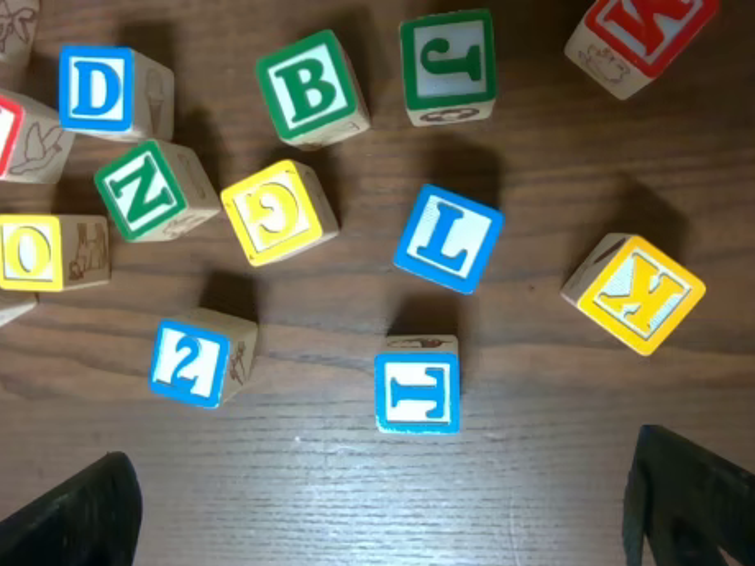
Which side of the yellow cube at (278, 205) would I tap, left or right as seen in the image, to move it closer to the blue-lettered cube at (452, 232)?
left

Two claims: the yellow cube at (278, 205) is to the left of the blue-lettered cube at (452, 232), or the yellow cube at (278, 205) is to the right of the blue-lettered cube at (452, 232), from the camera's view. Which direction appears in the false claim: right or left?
right

